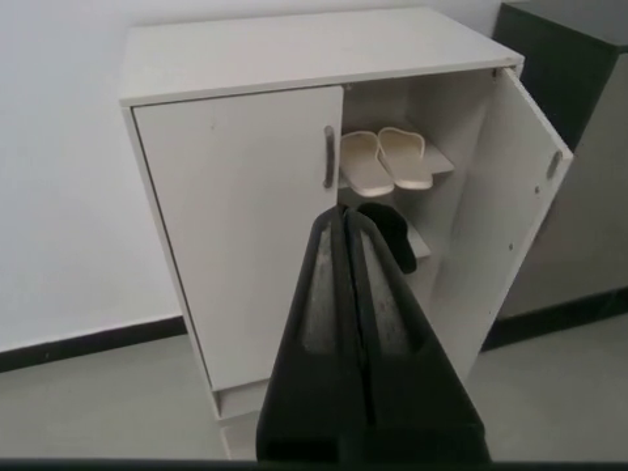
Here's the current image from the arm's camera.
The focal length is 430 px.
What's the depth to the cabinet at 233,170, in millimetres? ~504 mm.
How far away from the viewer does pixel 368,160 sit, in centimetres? ~66.9 cm.
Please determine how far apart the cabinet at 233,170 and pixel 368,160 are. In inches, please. ~9.7 in.
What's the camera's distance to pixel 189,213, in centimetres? ~52.6 cm.
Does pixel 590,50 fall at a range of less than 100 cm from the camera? Yes.
